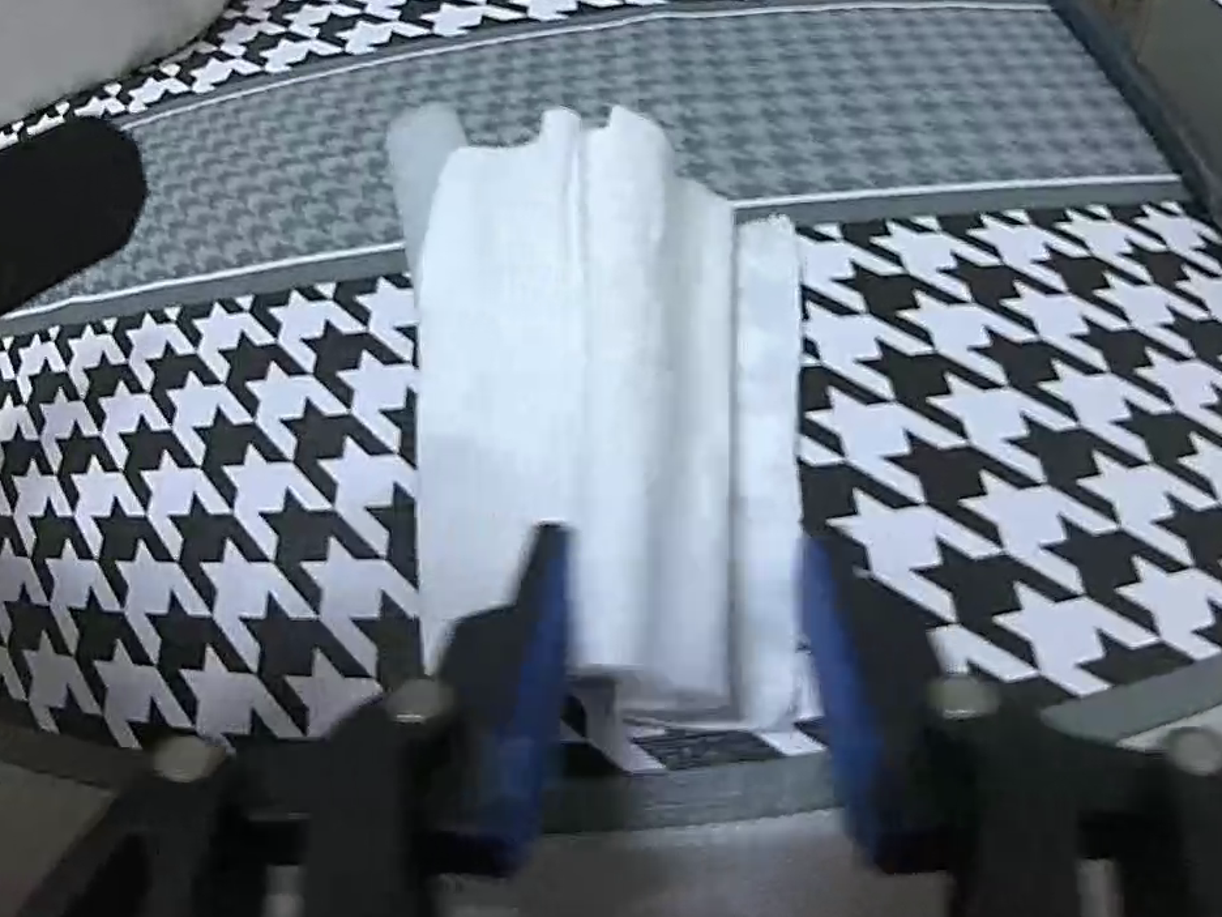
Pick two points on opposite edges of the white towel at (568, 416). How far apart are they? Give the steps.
True size ≈ 6.7 cm
Edges: (418, 416), (797, 418)
Apparent size = √((797 − 418)² + (418 − 416)²) = 379 px
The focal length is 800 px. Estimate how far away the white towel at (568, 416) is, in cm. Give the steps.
Distance = focal length × true size ÷ apparent size = 800 × 6.7 ÷ 379 = 14.1 cm
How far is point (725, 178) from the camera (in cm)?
19.9
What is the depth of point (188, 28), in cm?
29.1
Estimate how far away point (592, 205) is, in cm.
14.5
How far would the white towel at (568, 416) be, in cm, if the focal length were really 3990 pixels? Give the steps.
Distance = focal length × true size ÷ apparent size = 3990 × 6.7 ÷ 379 = 70.5 cm
